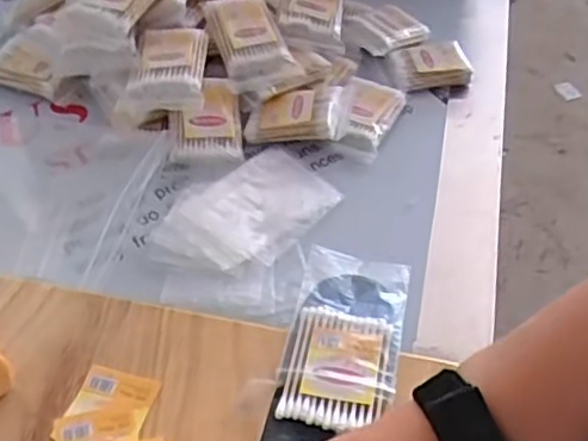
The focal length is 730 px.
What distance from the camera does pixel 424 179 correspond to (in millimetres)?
585

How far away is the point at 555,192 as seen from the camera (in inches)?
47.88

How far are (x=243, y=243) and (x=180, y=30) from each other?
0.20 meters

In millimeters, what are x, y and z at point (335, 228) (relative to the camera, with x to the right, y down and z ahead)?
(32, 6, 550)

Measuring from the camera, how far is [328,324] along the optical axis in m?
0.42

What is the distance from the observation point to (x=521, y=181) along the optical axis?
4.000 feet

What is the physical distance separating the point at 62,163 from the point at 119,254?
10.6cm

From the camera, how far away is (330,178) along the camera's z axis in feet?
1.92

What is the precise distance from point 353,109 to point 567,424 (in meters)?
0.39

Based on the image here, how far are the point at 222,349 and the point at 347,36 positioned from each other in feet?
1.17

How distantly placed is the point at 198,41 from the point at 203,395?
0.32 metres

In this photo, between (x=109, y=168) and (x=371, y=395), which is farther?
(x=109, y=168)

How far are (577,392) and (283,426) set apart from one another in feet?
0.54

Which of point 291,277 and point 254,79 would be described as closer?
point 291,277

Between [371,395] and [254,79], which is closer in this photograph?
[371,395]

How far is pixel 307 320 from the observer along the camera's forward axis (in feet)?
1.41

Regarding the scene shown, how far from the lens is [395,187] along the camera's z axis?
57.6 cm

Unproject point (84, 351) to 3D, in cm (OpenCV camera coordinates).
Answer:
(-11.6, 7.2, 41.8)

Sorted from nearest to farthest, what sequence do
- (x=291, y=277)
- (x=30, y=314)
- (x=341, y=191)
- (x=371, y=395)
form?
(x=371, y=395) < (x=30, y=314) < (x=291, y=277) < (x=341, y=191)

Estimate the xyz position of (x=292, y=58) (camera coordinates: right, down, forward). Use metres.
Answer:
(-0.001, -0.138, 0.621)

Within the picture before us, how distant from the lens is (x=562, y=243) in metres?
1.14

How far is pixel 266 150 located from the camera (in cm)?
58.5

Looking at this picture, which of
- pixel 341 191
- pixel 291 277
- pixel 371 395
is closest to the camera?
pixel 371 395
